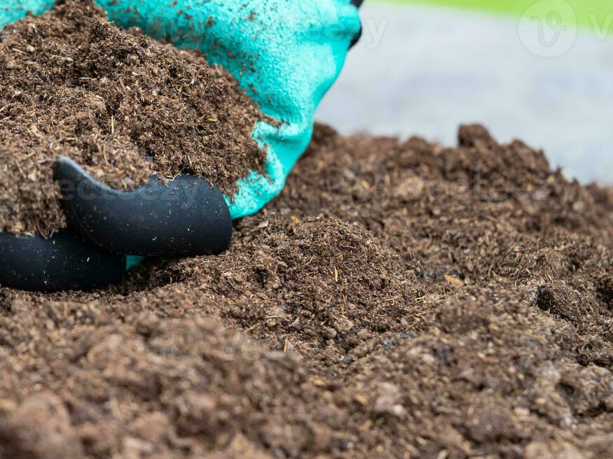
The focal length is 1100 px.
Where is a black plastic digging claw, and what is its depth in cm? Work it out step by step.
Position in the image: (146, 215)
Endpoints: (61, 200), (232, 229)
Size in the image = sqrt((232 - 61)^2 + (229 - 200)^2) = 173 px
Real size: about 5.5 cm
Depth = focal length * real size / size in the image = 1100 * 5.5 / 173 = 35.0 cm
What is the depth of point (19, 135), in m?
0.349
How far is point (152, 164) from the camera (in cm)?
35.6
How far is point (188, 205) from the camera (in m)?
0.359
